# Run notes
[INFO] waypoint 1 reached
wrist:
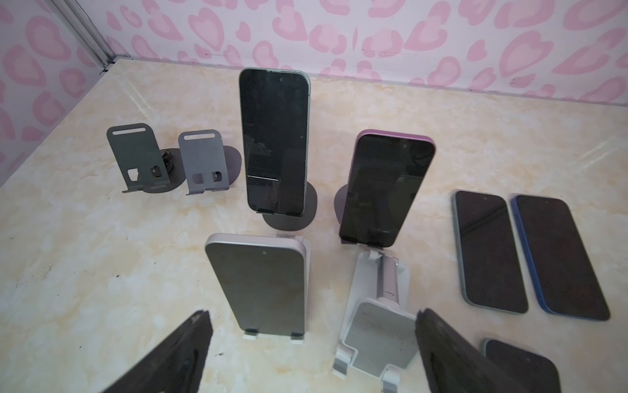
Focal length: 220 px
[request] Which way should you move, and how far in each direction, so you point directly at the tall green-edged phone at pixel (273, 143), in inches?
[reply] left: 1.5 inches / up: 1.2 inches
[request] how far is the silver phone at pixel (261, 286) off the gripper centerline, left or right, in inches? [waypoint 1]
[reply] left: 1.5 inches
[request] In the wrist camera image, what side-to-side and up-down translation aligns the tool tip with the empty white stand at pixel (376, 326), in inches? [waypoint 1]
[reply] right: 2.3 inches / down: 3.7 inches
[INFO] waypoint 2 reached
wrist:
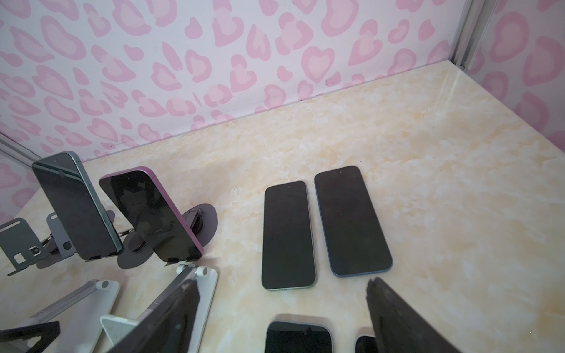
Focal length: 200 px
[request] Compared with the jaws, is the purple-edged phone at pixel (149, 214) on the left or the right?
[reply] left
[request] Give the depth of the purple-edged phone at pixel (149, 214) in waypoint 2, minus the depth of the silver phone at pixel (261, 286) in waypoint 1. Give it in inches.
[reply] 3.0 inches
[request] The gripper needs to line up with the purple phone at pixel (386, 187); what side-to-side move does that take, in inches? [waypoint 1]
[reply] right: 3.1 inches
